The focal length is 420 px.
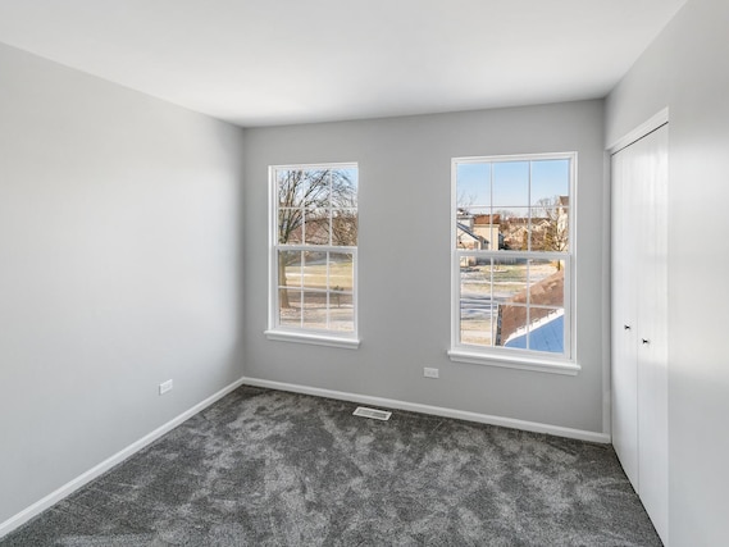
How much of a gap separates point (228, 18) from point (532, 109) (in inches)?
91.4

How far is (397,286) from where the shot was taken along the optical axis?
366 cm

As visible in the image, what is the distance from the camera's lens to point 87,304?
2.62 metres

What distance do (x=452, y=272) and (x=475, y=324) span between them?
488mm

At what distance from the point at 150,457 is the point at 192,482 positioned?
1.65 feet

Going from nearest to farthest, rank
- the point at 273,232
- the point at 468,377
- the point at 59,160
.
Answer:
1. the point at 59,160
2. the point at 468,377
3. the point at 273,232

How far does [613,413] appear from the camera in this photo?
3051 millimetres

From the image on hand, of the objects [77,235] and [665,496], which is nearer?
[665,496]

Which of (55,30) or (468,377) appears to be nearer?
(55,30)

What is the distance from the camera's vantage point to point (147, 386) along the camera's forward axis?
310 centimetres

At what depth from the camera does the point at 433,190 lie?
349 centimetres

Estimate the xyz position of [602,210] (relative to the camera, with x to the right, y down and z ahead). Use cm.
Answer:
(175, -46, 308)

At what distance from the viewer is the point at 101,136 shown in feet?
8.78

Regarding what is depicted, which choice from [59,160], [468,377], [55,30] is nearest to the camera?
[55,30]

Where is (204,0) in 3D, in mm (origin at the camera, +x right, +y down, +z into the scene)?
(-687, -1170, 1770)

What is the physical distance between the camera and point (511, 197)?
3.39 metres

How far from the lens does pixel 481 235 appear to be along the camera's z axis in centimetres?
349

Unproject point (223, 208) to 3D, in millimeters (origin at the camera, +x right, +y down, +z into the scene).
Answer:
(-1317, -610, 3859)

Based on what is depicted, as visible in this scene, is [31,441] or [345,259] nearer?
[31,441]

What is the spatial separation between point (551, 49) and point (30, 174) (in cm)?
295

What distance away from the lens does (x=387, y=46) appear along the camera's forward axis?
221cm

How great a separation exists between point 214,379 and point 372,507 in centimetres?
207

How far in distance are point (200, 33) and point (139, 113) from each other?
1177 mm
